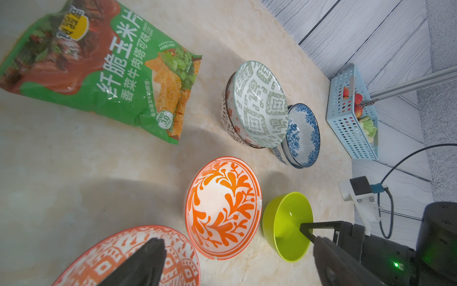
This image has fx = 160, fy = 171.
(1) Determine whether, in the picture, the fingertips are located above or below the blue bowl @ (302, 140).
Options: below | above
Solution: below
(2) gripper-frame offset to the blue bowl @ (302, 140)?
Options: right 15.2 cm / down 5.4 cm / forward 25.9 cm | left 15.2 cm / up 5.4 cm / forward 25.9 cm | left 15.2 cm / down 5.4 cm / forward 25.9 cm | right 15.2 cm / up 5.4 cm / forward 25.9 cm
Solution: right 15.2 cm / down 5.4 cm / forward 25.9 cm
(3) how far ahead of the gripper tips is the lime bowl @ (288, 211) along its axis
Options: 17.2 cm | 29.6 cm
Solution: 17.2 cm
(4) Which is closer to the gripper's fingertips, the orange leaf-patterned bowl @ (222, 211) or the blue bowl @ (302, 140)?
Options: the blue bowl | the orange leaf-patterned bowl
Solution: the orange leaf-patterned bowl
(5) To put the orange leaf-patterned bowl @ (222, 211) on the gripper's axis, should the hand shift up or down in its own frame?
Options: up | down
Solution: down
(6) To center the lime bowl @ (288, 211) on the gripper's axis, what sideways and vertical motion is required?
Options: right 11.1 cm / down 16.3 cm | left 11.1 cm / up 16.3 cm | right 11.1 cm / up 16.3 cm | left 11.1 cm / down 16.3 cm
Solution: right 11.1 cm / down 16.3 cm
